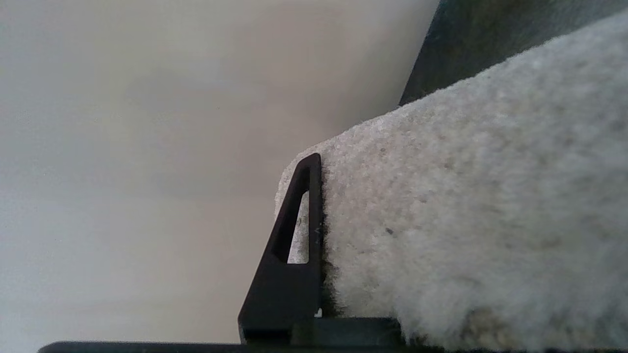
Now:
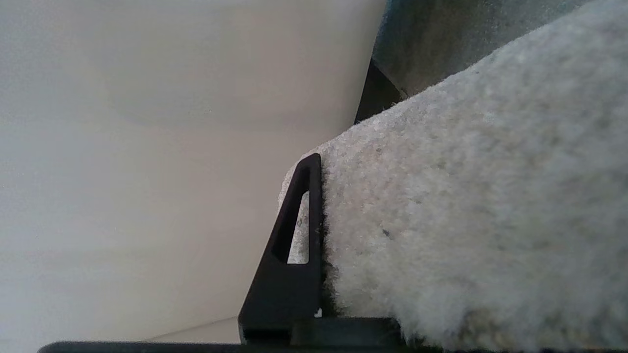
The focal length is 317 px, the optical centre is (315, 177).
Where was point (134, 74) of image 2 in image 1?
[170, 160]
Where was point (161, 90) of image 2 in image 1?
[192, 171]
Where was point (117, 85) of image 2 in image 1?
[154, 168]
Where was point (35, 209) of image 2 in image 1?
[64, 267]
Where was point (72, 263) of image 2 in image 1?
[90, 312]
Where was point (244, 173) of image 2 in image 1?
[260, 235]
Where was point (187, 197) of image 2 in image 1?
[205, 256]
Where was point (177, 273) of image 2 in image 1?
[187, 320]
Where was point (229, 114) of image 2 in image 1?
[251, 188]
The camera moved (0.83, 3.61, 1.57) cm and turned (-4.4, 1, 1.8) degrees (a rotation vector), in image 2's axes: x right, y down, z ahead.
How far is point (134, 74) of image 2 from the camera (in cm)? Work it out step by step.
Same point in image 1: (170, 160)
Lens distortion: small
Corrected for the turn = (170, 160) rotated by (4.4, -1, -1.8) degrees = (161, 140)
Parallax in y = 140 - 74 = 66 px
Pixels from centre = 140 - 177 = -37 px
Depth = (focal length * move down - pixels from centre * move ahead) / parallax = (317 * 3.61 - (-37) * 1.57) / 66 = (1144.37 - (-58.09)) / 66 = 1202.46 / 66 = 18.2 cm
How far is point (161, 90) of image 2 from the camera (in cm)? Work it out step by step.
Same point in image 1: (192, 171)
Lens distortion: small
Corrected for the turn = (192, 171) rotated by (4.4, -1, -1.8) degrees = (185, 150)
Parallax in y = 150 - 90 = 60 px
Pixels from centre = 150 - 177 = -27 px
Depth = (focal length * move down - pixels from centre * move ahead) / parallax = (317 * 3.61 - (-27) * 1.57) / 60 = (1144.37 - (-42.39)) / 60 = 1186.76 / 60 = 19.8 cm
